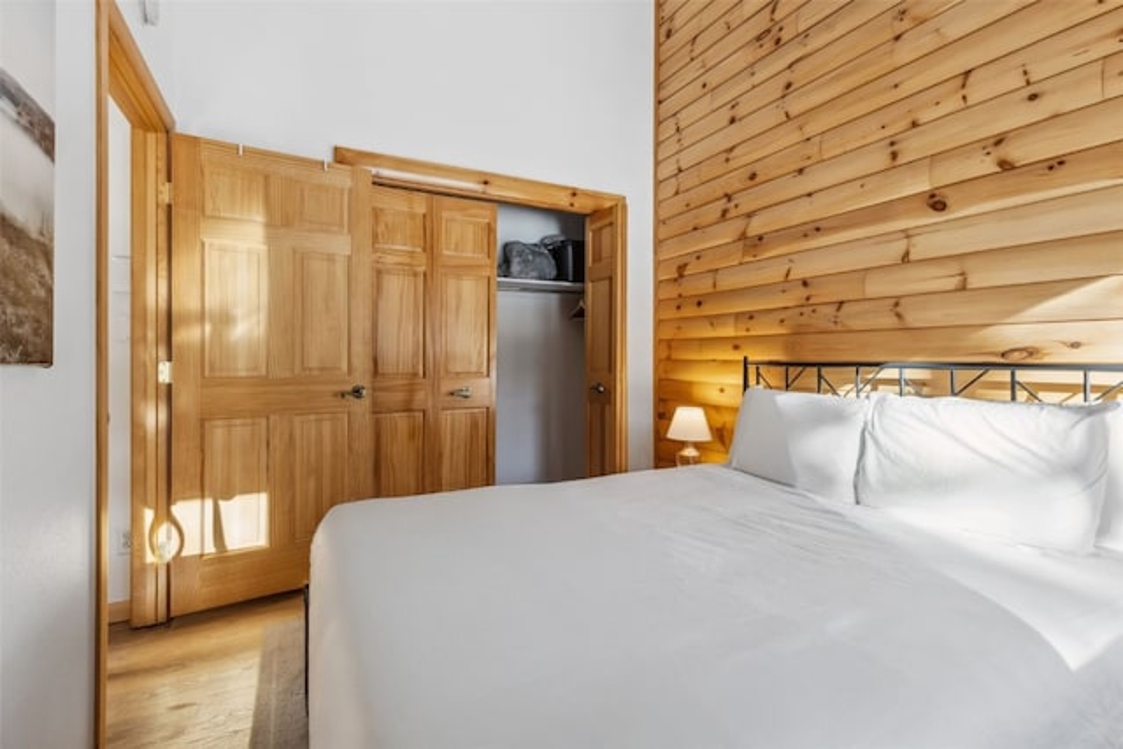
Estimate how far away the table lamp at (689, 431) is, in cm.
290.2
